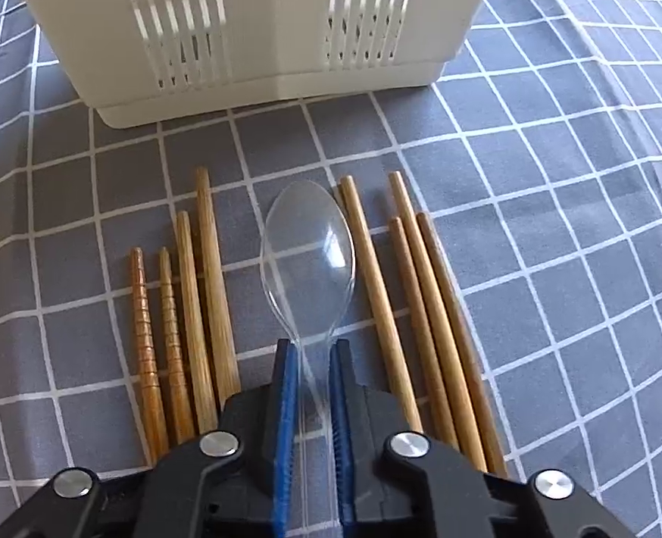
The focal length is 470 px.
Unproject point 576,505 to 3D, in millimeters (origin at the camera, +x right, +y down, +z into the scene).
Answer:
(42, 40, 64)

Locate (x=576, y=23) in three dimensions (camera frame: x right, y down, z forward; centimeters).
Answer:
(12.8, -12.4, 19.2)

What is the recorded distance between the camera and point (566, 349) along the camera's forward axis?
0.14 metres

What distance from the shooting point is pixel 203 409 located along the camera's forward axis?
12.5 centimetres

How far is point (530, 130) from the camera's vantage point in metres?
0.17

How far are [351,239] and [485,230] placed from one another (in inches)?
1.82

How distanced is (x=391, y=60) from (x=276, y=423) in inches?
4.75

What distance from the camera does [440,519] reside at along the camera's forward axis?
64 millimetres

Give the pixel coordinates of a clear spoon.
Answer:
(309,249)

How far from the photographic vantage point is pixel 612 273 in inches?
5.95

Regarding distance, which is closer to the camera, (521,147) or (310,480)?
(310,480)

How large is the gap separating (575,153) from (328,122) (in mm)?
100

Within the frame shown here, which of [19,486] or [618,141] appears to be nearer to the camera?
[19,486]

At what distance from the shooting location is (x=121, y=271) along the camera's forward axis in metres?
0.14

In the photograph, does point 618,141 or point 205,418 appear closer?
point 205,418

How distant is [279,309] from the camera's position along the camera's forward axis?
0.14 m

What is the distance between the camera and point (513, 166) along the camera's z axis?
16.0 cm

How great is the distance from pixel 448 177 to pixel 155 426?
0.12m
